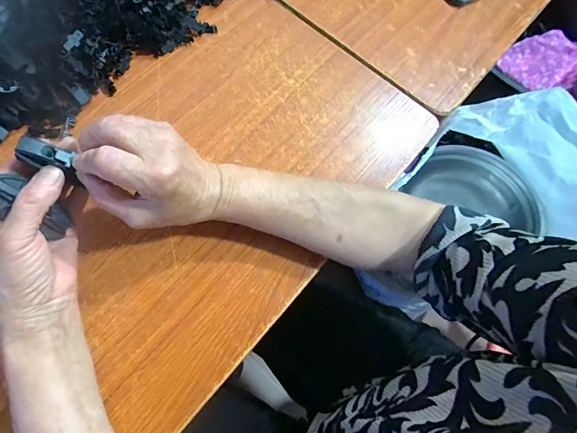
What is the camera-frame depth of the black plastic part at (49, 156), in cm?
28.0
